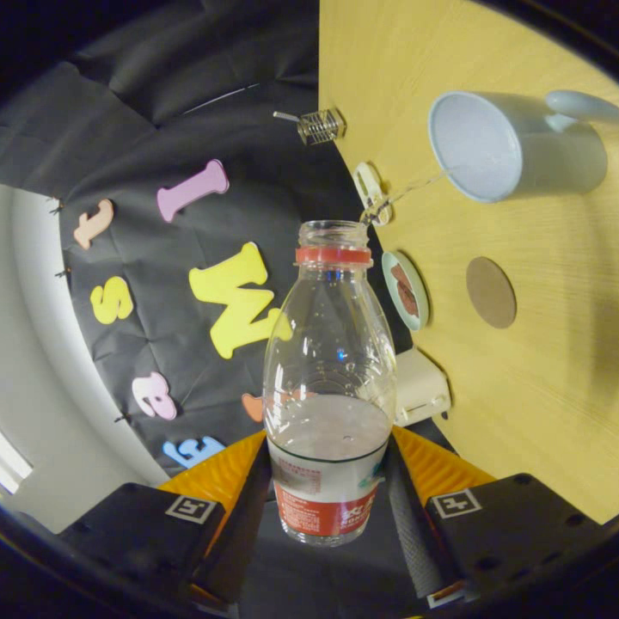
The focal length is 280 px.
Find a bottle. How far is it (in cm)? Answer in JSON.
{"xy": [328, 383], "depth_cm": 9.5}
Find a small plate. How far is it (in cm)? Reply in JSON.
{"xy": [401, 276], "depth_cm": 58.1}
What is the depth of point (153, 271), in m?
0.916
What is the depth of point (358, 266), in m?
0.100
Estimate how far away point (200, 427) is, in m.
1.039
